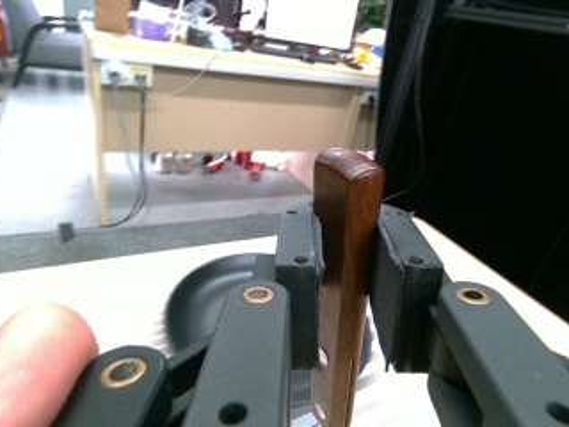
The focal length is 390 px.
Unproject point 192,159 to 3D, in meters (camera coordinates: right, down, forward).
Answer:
(-0.571, -0.341, 2.464)

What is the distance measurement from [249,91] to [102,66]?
596 mm

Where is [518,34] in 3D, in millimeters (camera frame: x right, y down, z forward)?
(782, -598, 1237)

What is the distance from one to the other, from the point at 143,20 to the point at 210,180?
35.77 inches

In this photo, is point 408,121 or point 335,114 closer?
point 408,121

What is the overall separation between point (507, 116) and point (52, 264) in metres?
1.683

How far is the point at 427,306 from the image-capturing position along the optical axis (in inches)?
2.98

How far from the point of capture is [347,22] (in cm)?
207.1

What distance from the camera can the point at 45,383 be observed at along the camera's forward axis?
0.053 metres

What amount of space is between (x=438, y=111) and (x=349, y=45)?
84.9 cm

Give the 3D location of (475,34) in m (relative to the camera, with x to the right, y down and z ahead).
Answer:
(0.708, -0.662, 1.381)

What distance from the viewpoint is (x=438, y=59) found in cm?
145.7

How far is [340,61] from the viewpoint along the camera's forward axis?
2.076 metres

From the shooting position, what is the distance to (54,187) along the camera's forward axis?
187.9 centimetres

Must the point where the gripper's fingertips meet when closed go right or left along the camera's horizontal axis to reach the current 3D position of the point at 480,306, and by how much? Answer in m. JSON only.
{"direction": "right", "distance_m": 0.018}

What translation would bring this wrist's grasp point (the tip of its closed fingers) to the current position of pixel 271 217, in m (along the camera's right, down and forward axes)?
(-0.082, 0.015, 1.896)

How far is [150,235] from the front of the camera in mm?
1693

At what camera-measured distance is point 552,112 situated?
114.5 cm

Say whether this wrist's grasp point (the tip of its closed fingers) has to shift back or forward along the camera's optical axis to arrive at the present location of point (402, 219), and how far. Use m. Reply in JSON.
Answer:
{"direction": "back", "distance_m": 0.020}

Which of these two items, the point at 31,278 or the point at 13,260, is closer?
the point at 31,278

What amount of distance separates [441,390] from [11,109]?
3282mm

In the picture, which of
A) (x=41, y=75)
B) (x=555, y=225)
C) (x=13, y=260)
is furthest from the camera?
(x=41, y=75)

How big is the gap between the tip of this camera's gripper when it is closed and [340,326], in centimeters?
2.5

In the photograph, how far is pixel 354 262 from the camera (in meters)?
0.095

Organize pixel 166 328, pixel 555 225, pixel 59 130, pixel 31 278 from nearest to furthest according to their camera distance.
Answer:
pixel 166 328 < pixel 31 278 < pixel 555 225 < pixel 59 130

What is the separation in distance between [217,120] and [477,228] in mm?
1176

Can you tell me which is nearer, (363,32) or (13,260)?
(13,260)
